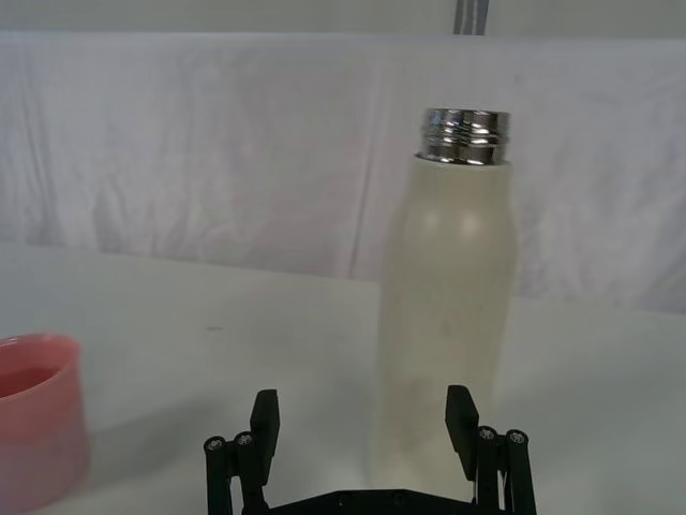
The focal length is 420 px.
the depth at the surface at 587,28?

About 0.671 m.

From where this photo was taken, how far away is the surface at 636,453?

About 0.298 m.

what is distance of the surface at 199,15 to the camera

About 0.784 m.

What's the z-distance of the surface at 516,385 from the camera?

About 0.366 m.

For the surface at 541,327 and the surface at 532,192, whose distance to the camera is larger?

The surface at 532,192.

